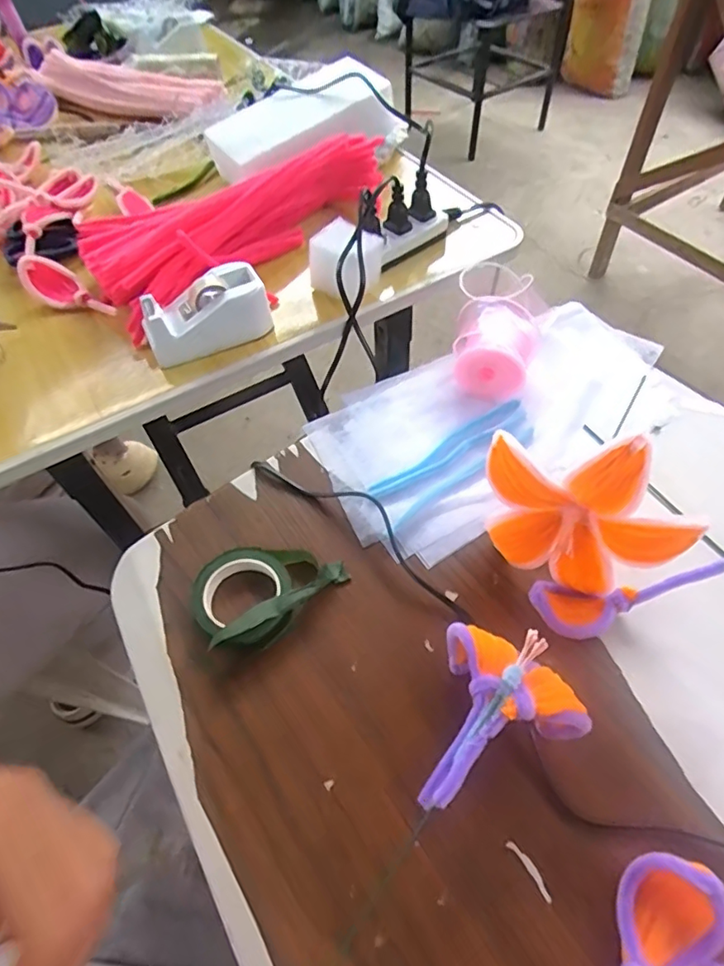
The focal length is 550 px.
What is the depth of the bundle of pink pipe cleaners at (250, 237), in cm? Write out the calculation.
Edges: (113, 305), (378, 138)
Actual span ≈ 29.4 cm
Apparent span = √((378 - 113)² + (305 - 138)²) = 313 px
Depth = focal length · actual span / apparent span = 550 · 29.4 / 313 = 51.7 cm
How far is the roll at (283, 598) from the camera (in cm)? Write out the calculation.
Edges: (211, 648), (324, 564)
Actual span ≈ 9.1 cm
Apparent span = √((324 - 211)² + (648 - 564)²) = 141 px
Depth = focal length · actual span / apparent span = 550 · 9.1 / 141 = 35.5 cm
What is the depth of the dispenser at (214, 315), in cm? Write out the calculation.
Edges: (144, 333), (266, 292)
Actual span ≈ 10.6 cm
Apparent span = √((266 - 144)² + (333 - 292)²) = 129 px
Depth = focal length · actual span / apparent span = 550 · 10.6 / 129 = 45.2 cm
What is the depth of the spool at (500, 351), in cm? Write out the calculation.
Edges: (498, 301), (498, 401)
Actual span ≈ 8.3 cm
Apparent span = 401 - 301 = 100 px
Depth = focal length · actual span / apparent span = 550 · 8.3 / 100 = 45.6 cm
